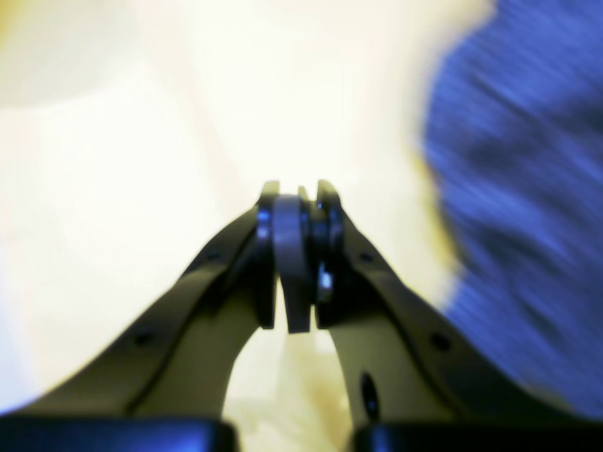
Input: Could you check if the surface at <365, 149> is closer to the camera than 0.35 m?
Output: yes
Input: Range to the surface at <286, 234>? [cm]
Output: ~9.0 cm
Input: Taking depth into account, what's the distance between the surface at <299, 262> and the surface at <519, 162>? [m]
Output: ~0.129 m
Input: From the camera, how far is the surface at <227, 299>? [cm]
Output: ~8.1 cm
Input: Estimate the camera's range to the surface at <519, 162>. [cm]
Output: ~15.9 cm
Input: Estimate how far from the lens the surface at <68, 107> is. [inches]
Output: ~10.5 in
